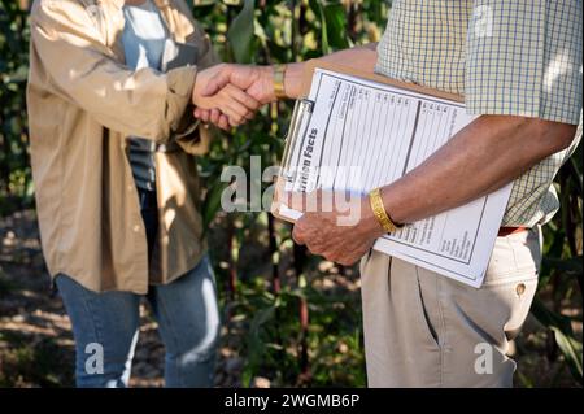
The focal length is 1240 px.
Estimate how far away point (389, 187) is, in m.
1.665
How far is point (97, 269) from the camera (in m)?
2.123
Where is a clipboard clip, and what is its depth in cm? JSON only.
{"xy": [296, 130], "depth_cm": 175.4}
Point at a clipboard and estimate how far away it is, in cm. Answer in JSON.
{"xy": [306, 112], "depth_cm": 175.1}
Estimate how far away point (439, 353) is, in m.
1.708
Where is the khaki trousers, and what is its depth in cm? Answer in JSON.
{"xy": [447, 318], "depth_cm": 169.0}
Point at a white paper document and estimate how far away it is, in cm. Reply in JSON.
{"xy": [380, 157], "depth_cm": 170.7}
